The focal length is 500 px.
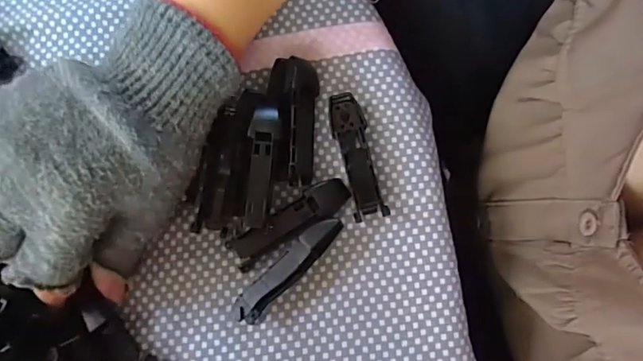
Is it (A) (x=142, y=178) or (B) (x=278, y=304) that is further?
(B) (x=278, y=304)

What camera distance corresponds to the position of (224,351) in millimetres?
252

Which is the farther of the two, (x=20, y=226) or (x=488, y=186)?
(x=488, y=186)

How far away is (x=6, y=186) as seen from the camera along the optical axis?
20.2 cm

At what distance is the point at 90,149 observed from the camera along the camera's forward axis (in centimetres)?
20.7

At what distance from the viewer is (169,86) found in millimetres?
226

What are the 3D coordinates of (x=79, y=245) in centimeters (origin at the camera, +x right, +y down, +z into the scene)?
(-10.3, 2.8, 21.1)

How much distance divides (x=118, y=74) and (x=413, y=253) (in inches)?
6.64

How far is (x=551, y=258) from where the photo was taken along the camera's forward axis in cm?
27.6

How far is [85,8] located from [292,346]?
0.740 feet

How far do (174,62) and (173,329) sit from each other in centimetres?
13.4

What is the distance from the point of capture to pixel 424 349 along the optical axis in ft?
0.83

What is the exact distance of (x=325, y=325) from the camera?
25.5cm

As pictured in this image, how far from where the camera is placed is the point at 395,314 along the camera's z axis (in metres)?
0.26

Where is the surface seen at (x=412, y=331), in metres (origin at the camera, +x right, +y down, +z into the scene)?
(0.047, 0.077, 0.254)

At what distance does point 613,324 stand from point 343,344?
128 mm

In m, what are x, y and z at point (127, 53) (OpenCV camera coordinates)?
(-0.089, -0.058, 0.229)

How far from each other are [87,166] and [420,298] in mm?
170

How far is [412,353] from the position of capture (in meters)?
0.25

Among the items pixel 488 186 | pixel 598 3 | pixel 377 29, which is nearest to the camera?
pixel 598 3

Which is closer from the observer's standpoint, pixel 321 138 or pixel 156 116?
pixel 156 116

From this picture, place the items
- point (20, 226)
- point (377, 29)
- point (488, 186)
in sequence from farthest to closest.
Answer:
point (488, 186) → point (377, 29) → point (20, 226)

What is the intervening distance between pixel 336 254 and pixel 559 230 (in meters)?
0.13
